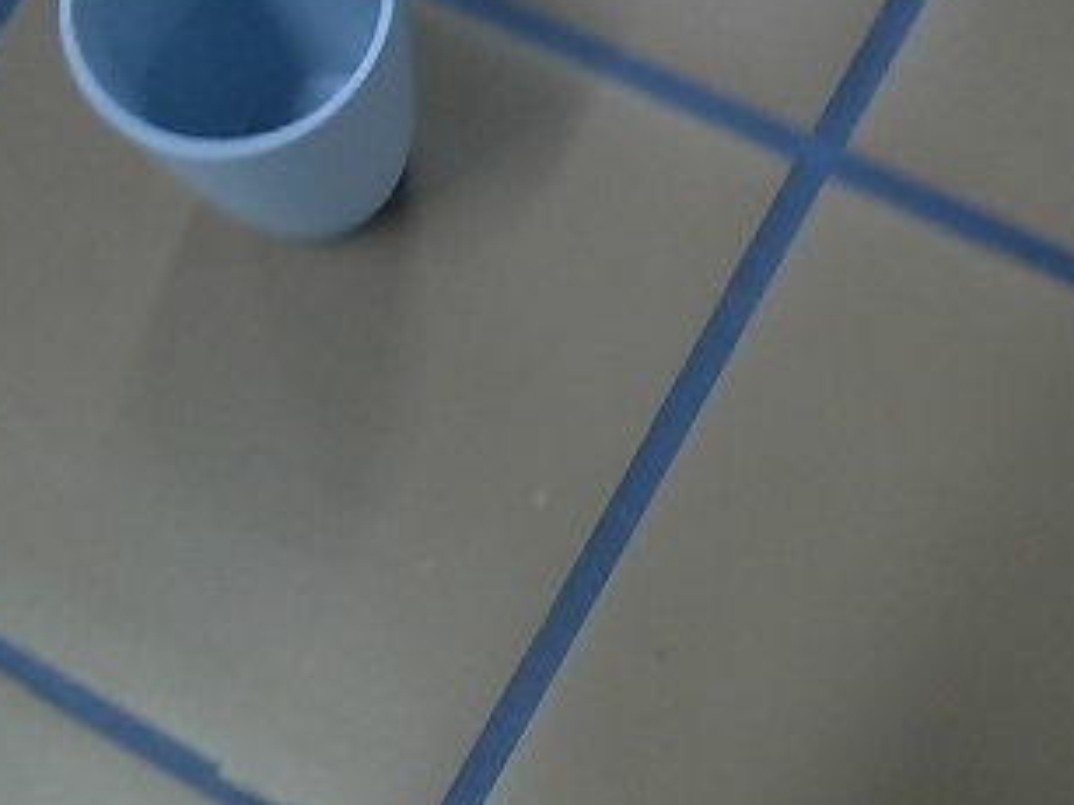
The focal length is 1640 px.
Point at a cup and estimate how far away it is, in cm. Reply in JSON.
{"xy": [239, 40], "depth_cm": 45.6}
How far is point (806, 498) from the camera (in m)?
0.438
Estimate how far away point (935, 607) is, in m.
0.429
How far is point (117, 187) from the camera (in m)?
0.484
